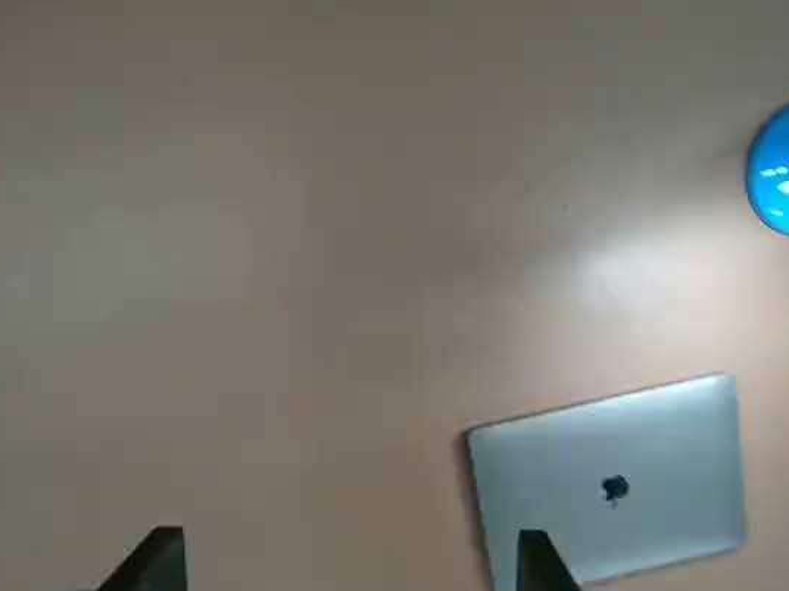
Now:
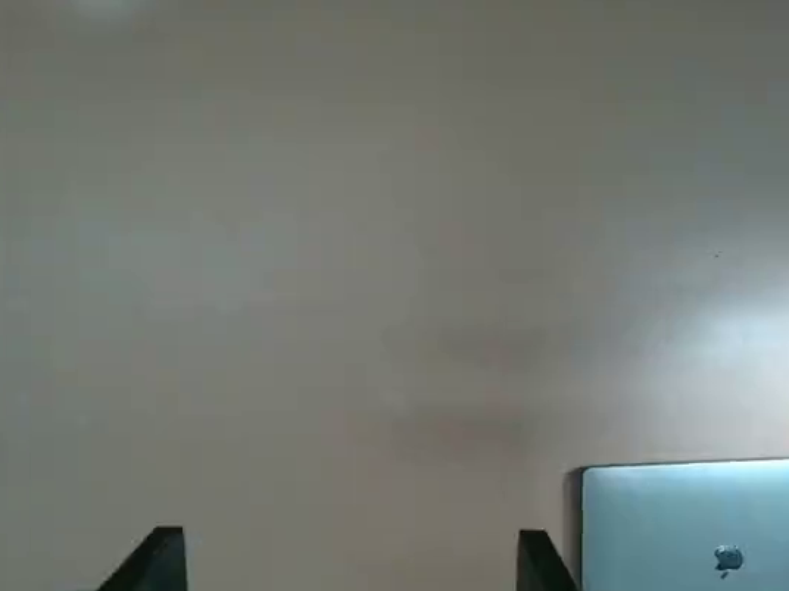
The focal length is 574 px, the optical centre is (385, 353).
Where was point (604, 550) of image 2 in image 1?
[500, 501]
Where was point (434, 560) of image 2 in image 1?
[343, 537]
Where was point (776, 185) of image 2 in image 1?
[615, 126]
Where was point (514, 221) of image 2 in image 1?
[362, 199]
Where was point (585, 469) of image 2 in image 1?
[470, 431]
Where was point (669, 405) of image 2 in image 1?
[541, 356]
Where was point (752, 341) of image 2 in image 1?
[612, 283]
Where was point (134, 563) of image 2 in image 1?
on the gripper
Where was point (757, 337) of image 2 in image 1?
[616, 278]
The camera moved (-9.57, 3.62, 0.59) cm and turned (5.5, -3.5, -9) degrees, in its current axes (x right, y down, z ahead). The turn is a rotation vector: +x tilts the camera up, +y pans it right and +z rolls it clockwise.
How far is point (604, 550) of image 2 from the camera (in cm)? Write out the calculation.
Match in image 1: (500, 501)
Lens distortion: small
Corrected for the turn = (500, 501) rotated by (-5.5, 3.5, 9) degrees = (511, 584)
Parallax in x = 511 - 604 = -93 px
Pixels from centre = 511 - 385 = 126 px
Depth = (focal length * move right - pixels from centre * move ahead) / parallax = (574 * (-9.57) - 126 * 0.59) / (-93) = (-5493.18 - 74.34) / (-93) = -5567.52 / (-93) = 59.9 cm
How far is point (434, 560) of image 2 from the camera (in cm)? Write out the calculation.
Match in image 1: (343, 537)
Lens distortion: small
Corrected for the turn = (343, 537) rotated by (-5.5, 3.5, 9) degrees = (344, 592)
Parallax in x = 344 - 434 = -90 px
Pixels from centre = 344 - 385 = -41 px
Depth = (focal length * move right - pixels from centre * move ahead) / parallax = (574 * (-9.57) - (-41) * 0.59) / (-90) = (-5493.18 - (-24.19)) / (-90) = -5468.99 / (-90) = 60.8 cm
